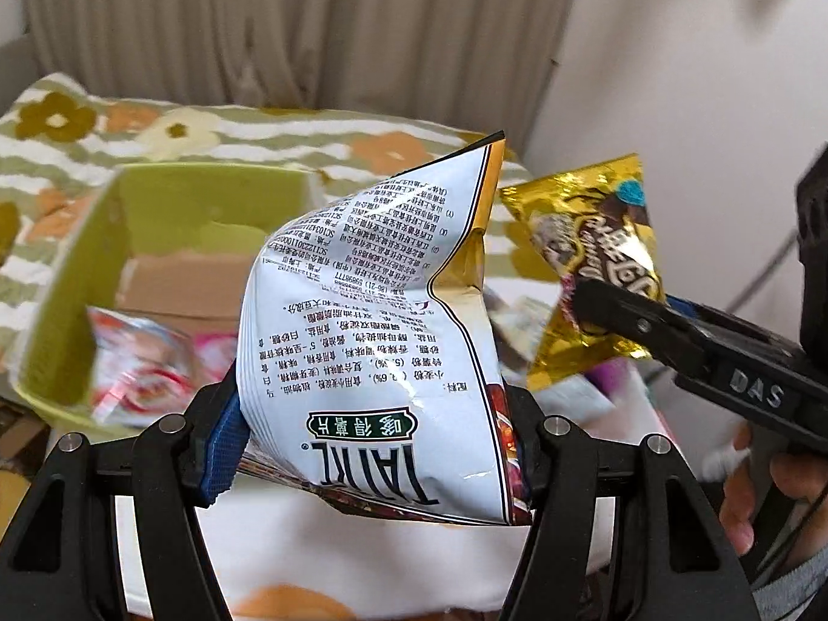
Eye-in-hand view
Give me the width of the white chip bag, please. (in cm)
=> roughly 6.7 cm
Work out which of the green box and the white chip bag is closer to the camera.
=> the white chip bag
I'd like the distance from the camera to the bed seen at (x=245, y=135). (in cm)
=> roughly 95.3 cm
